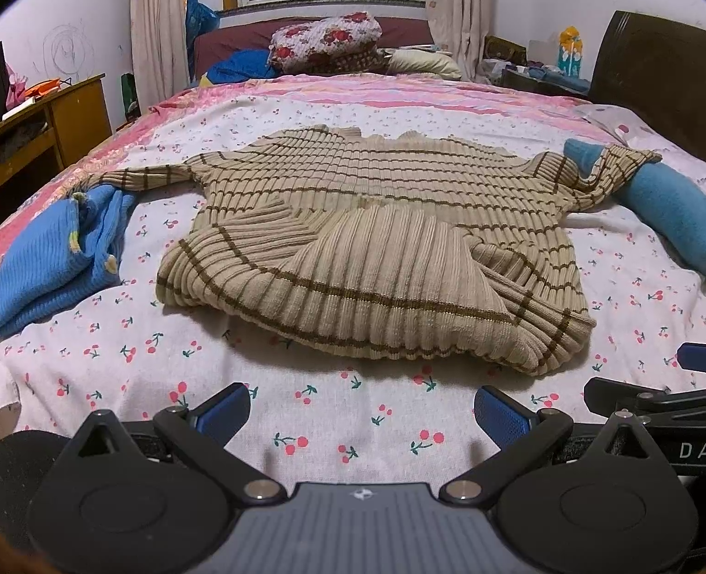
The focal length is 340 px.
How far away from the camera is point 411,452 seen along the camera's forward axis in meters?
0.16

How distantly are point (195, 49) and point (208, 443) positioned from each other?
2.54m

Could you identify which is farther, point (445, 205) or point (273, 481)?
point (445, 205)

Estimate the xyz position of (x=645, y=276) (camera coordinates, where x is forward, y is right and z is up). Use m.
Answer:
(0.262, 0.302, 0.017)

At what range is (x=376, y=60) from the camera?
5.270 ft

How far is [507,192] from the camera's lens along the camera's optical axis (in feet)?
1.10

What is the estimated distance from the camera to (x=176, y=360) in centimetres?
19.7

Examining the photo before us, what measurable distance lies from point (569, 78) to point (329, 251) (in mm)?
1830

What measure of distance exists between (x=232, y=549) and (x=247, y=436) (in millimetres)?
140

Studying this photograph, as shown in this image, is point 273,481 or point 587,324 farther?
point 587,324

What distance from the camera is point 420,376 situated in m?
0.20

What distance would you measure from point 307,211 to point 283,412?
179 millimetres

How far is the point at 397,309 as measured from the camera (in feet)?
0.60

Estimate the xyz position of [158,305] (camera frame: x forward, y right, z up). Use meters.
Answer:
(0.230, -0.147, -0.012)

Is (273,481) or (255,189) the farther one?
(255,189)

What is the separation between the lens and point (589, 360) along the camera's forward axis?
0.19 m

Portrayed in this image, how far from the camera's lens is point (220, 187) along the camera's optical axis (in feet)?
1.07

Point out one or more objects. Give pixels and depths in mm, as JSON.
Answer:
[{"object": "cherry-print bedsheet", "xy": [313, 417], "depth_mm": 181}]
